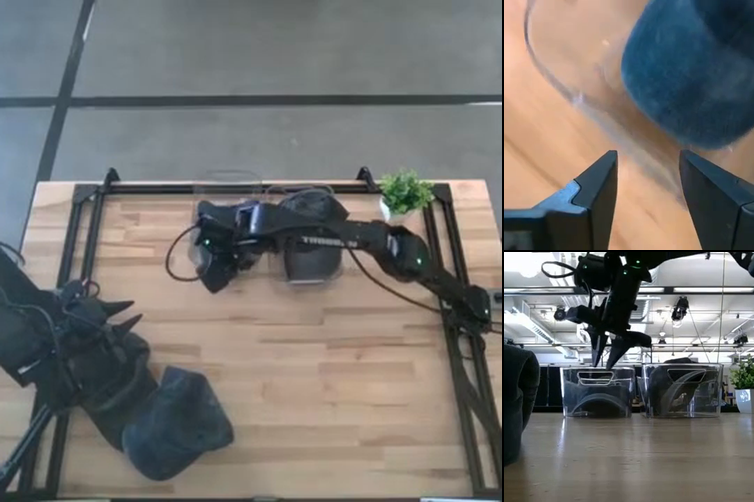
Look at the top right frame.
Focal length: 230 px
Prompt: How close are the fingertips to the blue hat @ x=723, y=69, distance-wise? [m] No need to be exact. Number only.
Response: 0.09

